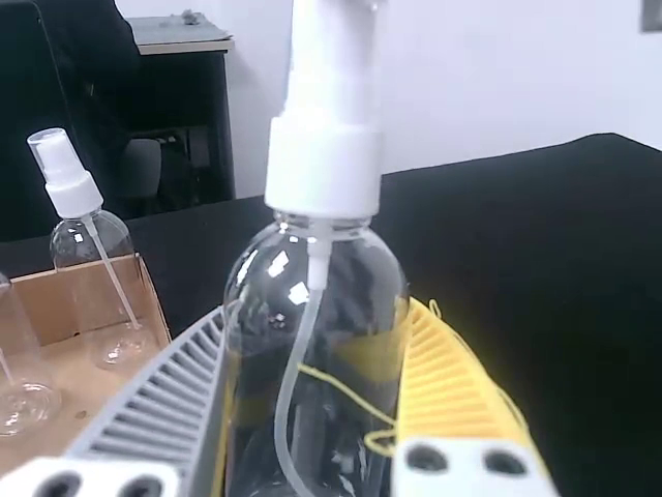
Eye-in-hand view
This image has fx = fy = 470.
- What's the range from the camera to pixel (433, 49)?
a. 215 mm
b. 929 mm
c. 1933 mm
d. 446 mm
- b
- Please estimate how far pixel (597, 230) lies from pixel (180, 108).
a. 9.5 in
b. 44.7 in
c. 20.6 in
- b
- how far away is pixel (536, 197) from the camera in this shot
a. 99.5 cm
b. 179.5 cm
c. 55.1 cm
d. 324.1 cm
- c
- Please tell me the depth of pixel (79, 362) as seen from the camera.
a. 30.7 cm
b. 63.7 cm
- a
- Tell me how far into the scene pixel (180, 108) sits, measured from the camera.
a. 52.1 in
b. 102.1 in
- a
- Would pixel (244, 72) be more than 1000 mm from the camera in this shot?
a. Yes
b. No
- a
